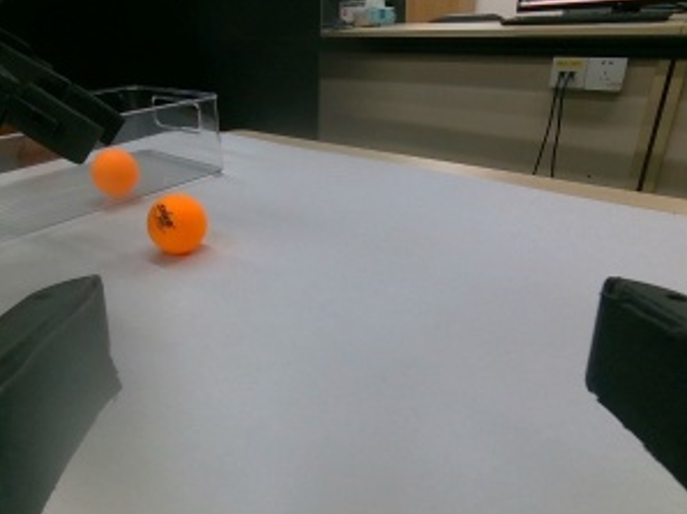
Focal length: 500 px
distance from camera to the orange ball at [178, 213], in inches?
12.7 in.
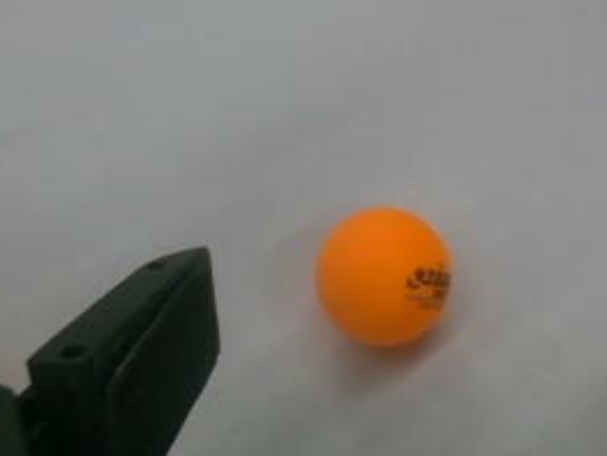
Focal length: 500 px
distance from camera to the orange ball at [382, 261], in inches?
5.1 in.
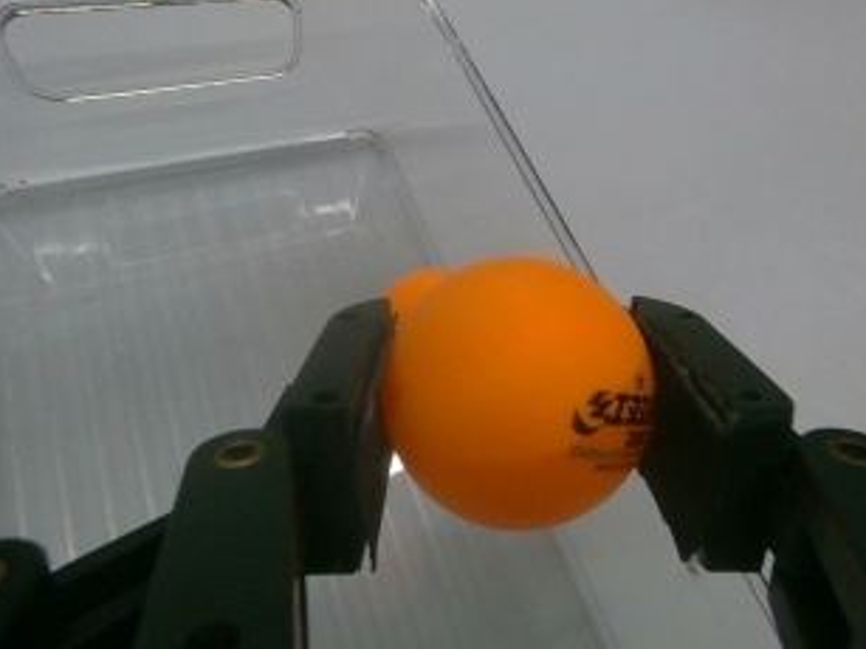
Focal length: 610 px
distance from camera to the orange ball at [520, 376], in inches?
2.7 in.
